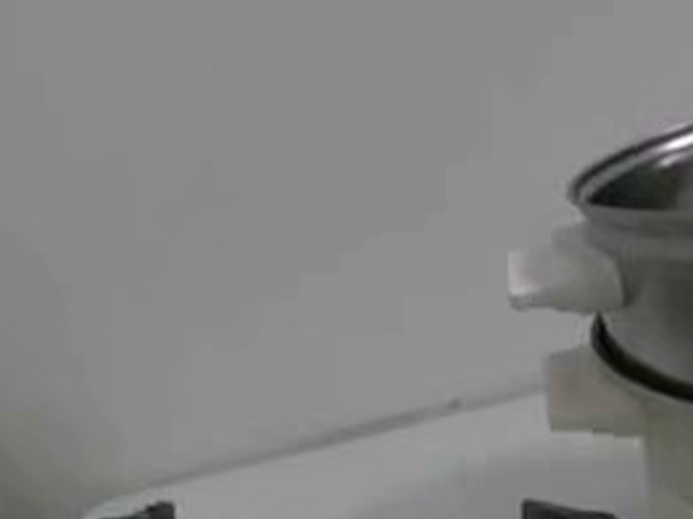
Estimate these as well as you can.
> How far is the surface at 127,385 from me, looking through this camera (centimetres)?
77.2cm
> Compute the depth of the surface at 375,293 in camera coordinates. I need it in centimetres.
75.8cm
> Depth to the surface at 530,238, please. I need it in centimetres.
75.0cm
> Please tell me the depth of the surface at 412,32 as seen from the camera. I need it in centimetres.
71.9cm
